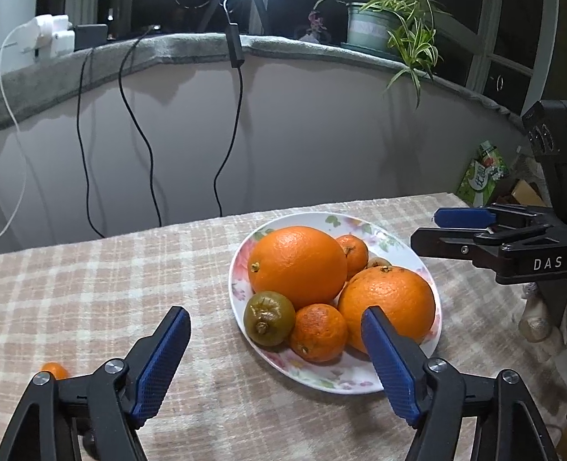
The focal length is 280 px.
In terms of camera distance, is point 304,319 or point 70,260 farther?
point 70,260

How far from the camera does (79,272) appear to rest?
211 millimetres

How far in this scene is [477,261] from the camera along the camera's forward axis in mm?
132

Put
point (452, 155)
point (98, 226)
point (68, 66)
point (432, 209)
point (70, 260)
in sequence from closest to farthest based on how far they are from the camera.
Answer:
point (70, 260), point (68, 66), point (432, 209), point (98, 226), point (452, 155)

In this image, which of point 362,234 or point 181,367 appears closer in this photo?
point 181,367

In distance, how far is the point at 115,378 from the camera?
6.3 cm

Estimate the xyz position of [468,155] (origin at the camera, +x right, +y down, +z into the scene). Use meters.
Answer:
(0.573, -0.233, 0.692)

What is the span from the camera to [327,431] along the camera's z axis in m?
0.15

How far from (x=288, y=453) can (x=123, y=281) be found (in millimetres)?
197

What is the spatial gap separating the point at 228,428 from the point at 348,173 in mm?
527

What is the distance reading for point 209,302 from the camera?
0.718 ft

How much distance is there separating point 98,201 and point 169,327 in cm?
42.0

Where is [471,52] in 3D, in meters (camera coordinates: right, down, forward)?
(1.305, -1.229, 1.269)

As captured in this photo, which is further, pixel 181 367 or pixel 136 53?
pixel 136 53

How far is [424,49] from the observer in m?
0.31

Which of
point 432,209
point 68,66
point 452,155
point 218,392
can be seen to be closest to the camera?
point 218,392

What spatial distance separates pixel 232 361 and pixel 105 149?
0.37m

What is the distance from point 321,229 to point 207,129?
0.26 m

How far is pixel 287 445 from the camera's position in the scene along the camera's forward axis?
138 millimetres

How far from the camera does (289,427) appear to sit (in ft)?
0.49

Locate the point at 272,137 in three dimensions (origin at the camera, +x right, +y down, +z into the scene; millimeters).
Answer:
(-19, -160, 458)

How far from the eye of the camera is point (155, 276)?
230mm

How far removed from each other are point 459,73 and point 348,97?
1667 mm
